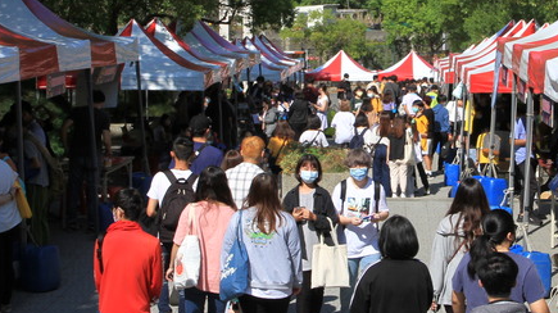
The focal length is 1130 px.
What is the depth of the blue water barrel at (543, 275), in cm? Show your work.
Edges: (529, 251), (550, 295)
Actual size ≈ 38.3 cm
Size in pixels = √((550 − 529)² + (295 − 251)²) = 49 px
Distance from the camera = focal length × actual size ÷ size in pixels = 1130 × 38.3 ÷ 49 = 883.2 cm
